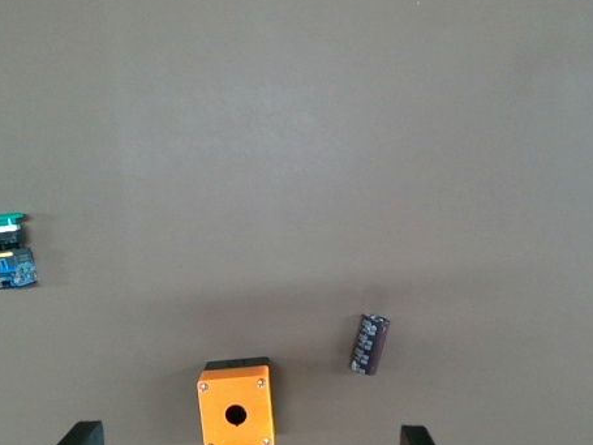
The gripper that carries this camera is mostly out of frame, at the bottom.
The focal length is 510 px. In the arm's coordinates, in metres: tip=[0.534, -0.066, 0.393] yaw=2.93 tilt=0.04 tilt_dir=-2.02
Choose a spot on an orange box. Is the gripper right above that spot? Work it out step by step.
Orange box: at (232, 388)
Where the gripper would land: (274, 278)
Error right in the image ≈ -0.043 m
Error up in the image ≈ -0.103 m
Image right, in the arm's axes = (cos(yaw), sin(yaw)) = (cos(2.93), sin(2.93)) = (-0.978, 0.210)
Image up, in the arm's axes = (-sin(yaw), cos(yaw)) = (-0.210, -0.978)
Move = error right · image right + error up · image up = -0.043 · (-0.978, 0.210) + (-0.103) · (-0.210, -0.978) = (0.064, 0.092) m
Target = tip + move = (0.534, -0.066) + (0.064, 0.092) = (0.598, 0.026) m
Length of the move = √(0.064² + 0.092²) = 0.112 m
Lined up (within 0.02 m)? 0.112 ≥ 0.02, so no
